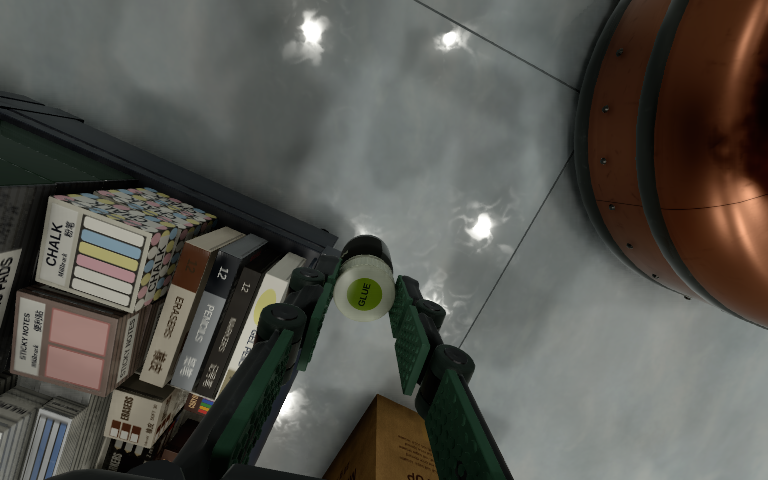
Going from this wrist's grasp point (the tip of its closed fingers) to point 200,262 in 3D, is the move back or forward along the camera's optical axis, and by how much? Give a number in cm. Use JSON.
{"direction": "forward", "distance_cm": 10.6}

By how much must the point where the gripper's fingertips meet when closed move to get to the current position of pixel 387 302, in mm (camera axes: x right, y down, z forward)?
(13, 4, 11)

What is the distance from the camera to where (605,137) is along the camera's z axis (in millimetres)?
355

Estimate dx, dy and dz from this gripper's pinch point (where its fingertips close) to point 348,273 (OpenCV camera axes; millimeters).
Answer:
(-10, -14, 5)

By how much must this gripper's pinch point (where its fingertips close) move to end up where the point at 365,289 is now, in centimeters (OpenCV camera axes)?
(0.0, -0.4, 0.8)

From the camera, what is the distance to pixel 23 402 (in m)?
0.272

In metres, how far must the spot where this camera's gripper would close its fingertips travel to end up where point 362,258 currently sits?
0.026

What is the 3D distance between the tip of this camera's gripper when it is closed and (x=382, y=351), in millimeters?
371

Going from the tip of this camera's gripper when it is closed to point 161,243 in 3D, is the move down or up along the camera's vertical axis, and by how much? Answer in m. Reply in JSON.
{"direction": "up", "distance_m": 0.030}

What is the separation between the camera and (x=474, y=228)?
460 millimetres

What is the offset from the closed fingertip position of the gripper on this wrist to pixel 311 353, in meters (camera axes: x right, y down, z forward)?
(-0.018, 0.011, -0.050)

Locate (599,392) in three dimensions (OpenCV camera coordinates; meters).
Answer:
(0.378, 0.268, 0.530)

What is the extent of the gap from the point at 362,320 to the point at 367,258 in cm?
3.7

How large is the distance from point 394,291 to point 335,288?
3.4 cm

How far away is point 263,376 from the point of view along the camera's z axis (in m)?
0.077

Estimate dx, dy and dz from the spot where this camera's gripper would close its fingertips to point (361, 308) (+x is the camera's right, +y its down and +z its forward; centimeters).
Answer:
(-0.3, 0.8, 1.1)

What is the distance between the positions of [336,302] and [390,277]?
35 millimetres

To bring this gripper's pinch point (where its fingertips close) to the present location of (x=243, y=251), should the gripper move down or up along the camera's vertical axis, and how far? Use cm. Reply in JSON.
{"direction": "up", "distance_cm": 2.2}

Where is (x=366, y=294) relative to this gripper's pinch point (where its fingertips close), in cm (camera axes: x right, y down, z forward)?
(0.0, -0.1, 0.9)

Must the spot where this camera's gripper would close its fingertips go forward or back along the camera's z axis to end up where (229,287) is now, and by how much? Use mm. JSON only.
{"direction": "forward", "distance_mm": 115}
